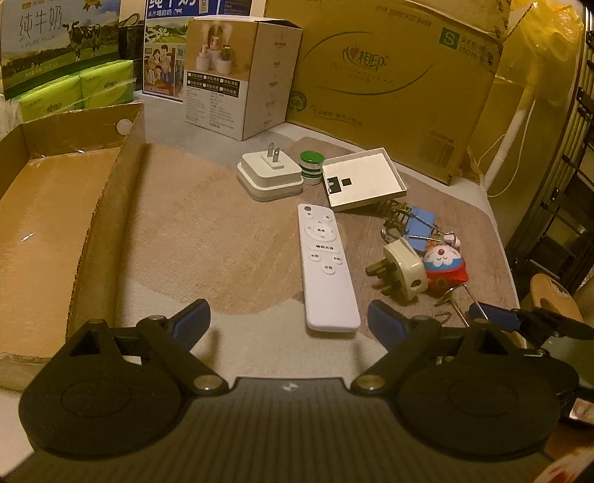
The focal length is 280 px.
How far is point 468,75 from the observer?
29.9 cm

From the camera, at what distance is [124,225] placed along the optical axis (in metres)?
0.22

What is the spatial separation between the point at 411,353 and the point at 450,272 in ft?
0.58

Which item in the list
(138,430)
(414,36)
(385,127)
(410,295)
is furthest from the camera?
(385,127)

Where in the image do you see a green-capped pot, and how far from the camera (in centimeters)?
(312, 167), 31.8 centimeters

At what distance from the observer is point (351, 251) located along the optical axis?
0.853 feet

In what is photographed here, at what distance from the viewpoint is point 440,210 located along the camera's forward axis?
1.156ft

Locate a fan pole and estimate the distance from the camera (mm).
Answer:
(509,138), 634 mm

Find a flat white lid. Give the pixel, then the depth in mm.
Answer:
(362,178), 318 mm

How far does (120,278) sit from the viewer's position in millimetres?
187

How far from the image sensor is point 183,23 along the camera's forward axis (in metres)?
0.38

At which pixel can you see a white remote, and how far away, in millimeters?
[325, 268], 214 millimeters

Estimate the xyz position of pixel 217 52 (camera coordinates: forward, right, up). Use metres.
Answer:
(0.316, -0.100, 0.255)

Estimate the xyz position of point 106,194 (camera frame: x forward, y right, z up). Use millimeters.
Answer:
(165, -131, 29)

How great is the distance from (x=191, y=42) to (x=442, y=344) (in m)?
0.45

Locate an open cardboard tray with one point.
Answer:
(48, 238)

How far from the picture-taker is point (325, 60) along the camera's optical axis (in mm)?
383

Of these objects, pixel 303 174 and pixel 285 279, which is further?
pixel 303 174

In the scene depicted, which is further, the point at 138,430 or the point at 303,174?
the point at 303,174

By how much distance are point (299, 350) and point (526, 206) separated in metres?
1.13

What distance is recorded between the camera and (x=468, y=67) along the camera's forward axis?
11.45 inches

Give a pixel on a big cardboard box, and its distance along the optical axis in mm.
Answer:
[390, 74], 355 mm

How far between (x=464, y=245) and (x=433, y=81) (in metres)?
0.25
